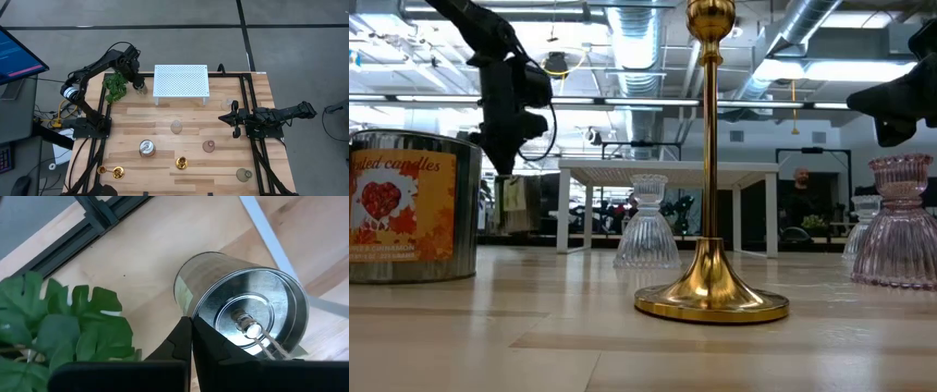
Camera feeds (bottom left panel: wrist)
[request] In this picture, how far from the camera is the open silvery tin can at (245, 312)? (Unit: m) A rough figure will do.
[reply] It's 0.12 m away.
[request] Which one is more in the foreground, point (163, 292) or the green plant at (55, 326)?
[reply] It looks like the green plant at (55, 326) is nearer.
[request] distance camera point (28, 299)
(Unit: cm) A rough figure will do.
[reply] 12 cm, roughly.
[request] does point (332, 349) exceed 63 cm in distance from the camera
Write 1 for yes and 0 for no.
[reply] 0
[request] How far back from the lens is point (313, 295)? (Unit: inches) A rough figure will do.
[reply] About 10 in.
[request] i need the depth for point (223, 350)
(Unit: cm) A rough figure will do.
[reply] It's about 6 cm away.
